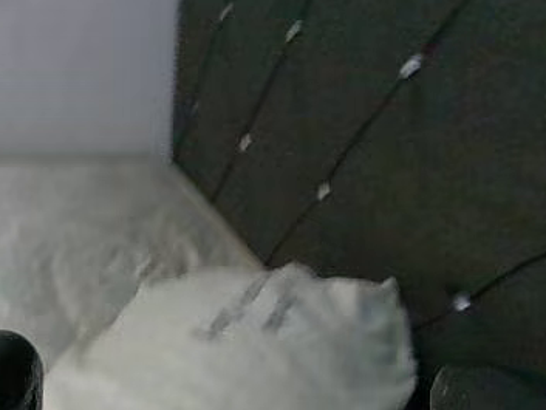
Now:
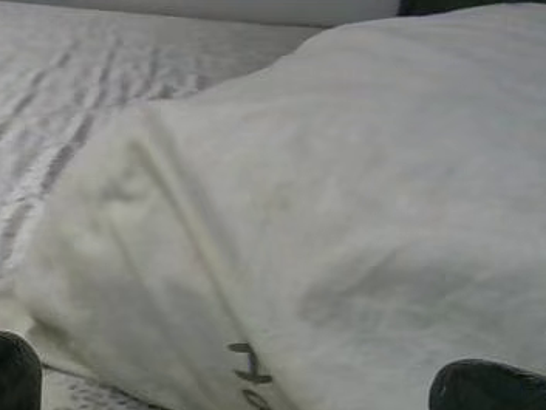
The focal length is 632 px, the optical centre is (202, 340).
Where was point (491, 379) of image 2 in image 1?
on the gripper
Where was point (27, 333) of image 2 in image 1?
out of view
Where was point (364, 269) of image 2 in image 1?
out of view
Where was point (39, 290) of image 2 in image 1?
out of view
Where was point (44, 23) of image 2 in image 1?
out of view
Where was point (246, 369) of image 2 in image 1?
out of view
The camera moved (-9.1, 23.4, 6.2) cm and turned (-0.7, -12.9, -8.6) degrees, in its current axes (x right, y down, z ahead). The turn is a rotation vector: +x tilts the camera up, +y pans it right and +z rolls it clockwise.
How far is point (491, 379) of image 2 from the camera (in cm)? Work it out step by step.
Same point in image 1: it moves with the camera, so can't triangulate
Depth ~ 8.9 cm
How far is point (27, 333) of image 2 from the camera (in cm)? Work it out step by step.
Same point in image 1: out of view, so can't triangulate
Depth ~ 33.3 cm
